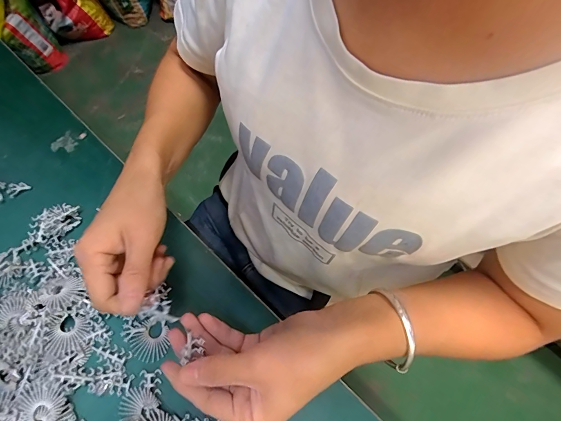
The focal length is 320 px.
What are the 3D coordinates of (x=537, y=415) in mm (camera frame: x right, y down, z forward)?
(753, 605, 1009)

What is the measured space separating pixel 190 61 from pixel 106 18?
64.95 inches

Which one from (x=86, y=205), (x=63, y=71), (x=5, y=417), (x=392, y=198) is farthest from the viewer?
(x=63, y=71)

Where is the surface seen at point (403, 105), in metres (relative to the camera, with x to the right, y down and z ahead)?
(0.069, -0.059, 0.187)

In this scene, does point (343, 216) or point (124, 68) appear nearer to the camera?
point (343, 216)

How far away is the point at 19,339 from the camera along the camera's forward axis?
301 mm

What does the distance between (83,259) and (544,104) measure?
0.281 m

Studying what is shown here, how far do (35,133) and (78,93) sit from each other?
3.755 ft

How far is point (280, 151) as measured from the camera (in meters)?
0.234

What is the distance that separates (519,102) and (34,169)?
1.605 ft

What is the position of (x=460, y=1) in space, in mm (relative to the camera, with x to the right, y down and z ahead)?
(82, -96, 154)

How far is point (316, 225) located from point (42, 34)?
179.3cm

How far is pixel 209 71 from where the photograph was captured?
333mm

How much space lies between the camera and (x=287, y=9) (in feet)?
0.678

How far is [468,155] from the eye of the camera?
0.180 metres

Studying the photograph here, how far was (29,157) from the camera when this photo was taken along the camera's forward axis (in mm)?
396

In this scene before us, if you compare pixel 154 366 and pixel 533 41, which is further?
pixel 154 366

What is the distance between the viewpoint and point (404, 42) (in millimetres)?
171

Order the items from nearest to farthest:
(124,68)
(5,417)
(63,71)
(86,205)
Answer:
1. (5,417)
2. (86,205)
3. (63,71)
4. (124,68)

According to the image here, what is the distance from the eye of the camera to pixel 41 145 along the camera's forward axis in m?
0.405

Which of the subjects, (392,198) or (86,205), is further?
(86,205)

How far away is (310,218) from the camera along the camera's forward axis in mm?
251

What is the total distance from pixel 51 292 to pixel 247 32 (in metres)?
0.308
